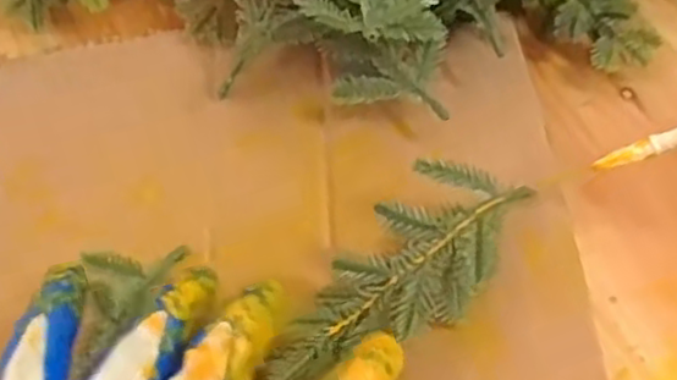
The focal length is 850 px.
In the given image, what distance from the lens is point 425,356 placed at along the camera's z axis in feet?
0.984

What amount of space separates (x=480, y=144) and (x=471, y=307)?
7.9 cm

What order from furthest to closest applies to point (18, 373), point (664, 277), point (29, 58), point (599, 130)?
point (29, 58)
point (599, 130)
point (664, 277)
point (18, 373)

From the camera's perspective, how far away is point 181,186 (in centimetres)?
37.2

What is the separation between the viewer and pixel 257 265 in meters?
0.339

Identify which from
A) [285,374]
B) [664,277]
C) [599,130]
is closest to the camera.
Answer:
[285,374]

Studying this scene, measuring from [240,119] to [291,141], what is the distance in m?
0.028

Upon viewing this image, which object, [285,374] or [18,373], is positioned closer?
[18,373]

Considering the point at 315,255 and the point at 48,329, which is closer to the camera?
the point at 48,329

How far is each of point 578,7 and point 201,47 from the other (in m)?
0.180

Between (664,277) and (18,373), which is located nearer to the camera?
(18,373)

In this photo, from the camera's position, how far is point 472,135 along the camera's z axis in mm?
357

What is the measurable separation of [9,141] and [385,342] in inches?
8.46

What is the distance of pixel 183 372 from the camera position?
0.262 m

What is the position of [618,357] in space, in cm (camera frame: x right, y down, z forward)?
(10.4, 6.2, 31.5)

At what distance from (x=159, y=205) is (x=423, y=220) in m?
0.124

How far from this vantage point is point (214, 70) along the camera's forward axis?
40.3 cm

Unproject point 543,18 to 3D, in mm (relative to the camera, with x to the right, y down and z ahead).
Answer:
(101, -84, 420)

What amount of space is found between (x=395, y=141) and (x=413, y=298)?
90mm

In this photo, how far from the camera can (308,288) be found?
1.070 ft

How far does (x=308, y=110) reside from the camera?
0.384 m

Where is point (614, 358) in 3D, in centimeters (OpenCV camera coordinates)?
(10.2, 6.2, 31.4)

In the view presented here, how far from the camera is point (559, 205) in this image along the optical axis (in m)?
0.330
